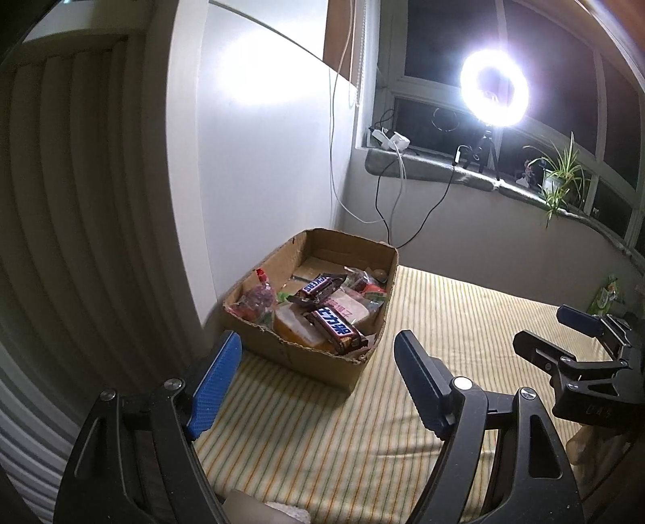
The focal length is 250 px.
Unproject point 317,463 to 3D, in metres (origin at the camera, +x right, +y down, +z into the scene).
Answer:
(0.000, 0.177, 0.172)

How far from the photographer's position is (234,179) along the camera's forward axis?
254 millimetres

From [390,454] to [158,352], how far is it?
347 mm

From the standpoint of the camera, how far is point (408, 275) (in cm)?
45.8

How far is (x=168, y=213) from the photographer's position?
176 millimetres

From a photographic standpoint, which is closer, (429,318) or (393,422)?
(393,422)

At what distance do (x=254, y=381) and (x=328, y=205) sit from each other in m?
0.49

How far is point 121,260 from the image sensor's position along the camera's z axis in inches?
9.04

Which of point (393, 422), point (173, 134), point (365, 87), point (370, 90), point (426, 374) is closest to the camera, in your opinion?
point (426, 374)

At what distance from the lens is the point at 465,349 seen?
30.0cm

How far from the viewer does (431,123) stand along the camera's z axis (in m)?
1.20

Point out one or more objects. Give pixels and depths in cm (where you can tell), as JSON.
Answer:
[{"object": "red-speckled clear bag", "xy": [254, 300]}, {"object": "open cardboard box", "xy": [319, 359], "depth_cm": 22.2}]

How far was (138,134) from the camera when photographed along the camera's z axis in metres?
0.14

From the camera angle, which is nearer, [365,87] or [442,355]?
[442,355]

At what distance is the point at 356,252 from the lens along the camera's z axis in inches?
17.58

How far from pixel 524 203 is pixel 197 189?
865 millimetres

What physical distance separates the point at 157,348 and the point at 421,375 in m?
0.37

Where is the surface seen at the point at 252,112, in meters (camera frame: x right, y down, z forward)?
(-0.076, -0.181, 0.241)
